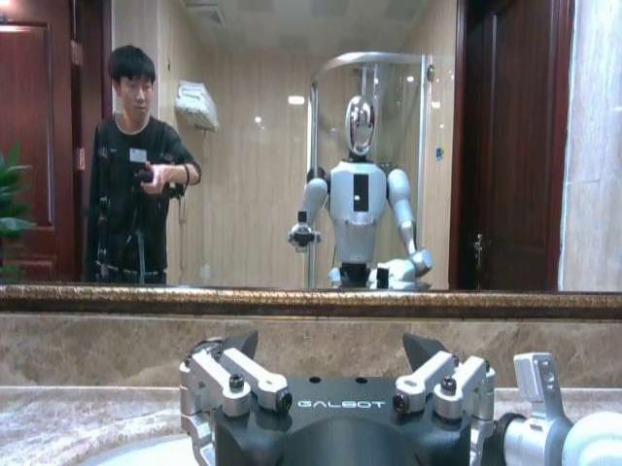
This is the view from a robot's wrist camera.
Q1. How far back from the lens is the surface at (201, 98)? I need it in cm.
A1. The camera is 251.5 cm from the surface at (201, 98).

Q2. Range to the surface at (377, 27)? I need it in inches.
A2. 96.7 in, roughly.

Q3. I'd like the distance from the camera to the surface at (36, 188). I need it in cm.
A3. That's 196.0 cm.

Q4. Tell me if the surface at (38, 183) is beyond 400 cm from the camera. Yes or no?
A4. No

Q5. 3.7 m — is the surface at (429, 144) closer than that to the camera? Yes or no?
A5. Yes

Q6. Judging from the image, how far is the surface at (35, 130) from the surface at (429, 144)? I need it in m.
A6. Estimated: 2.369 m.

